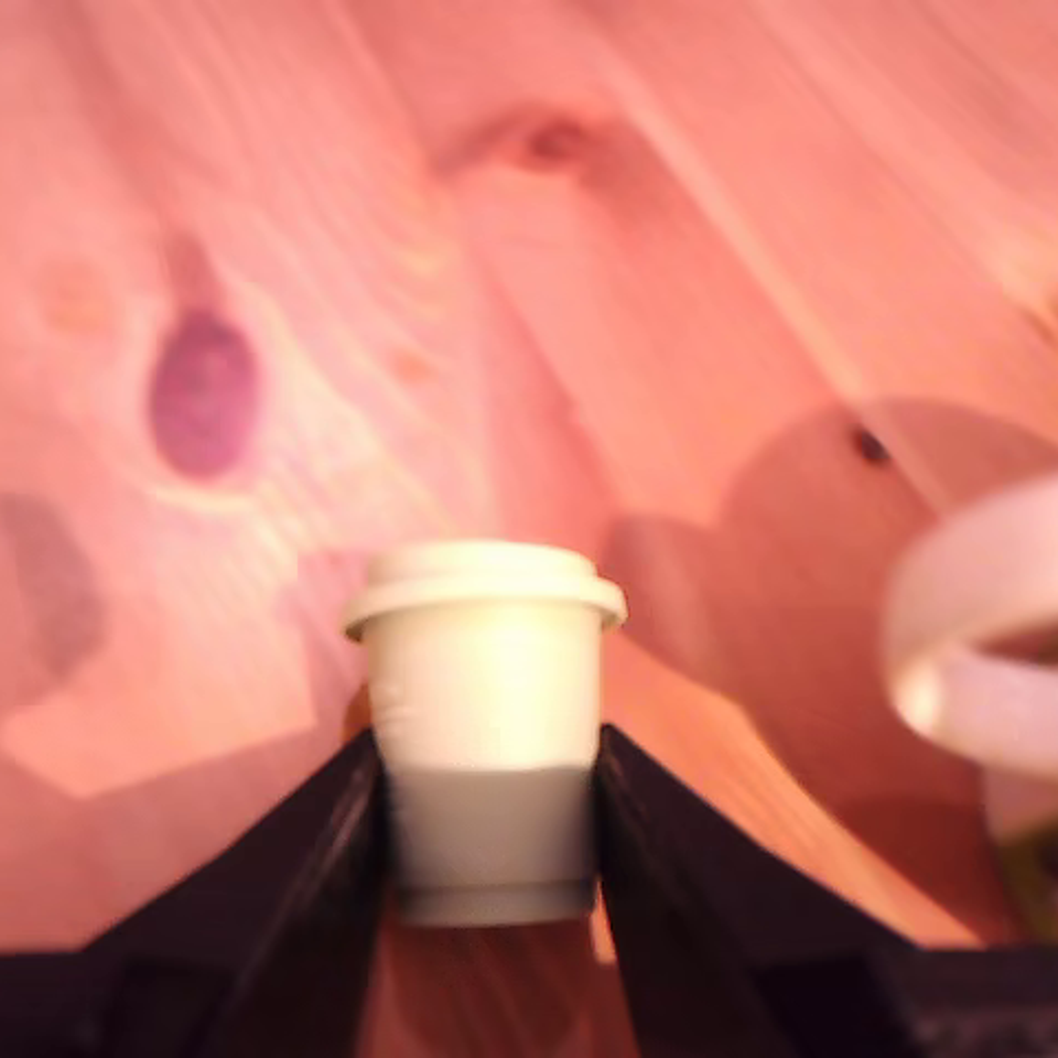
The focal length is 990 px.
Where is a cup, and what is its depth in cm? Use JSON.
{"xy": [479, 629], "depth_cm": 11.5}
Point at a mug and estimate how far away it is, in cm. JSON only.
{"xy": [1015, 616], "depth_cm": 9.7}
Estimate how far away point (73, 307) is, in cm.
16.7
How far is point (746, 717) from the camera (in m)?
0.148
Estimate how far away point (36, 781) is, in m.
0.132
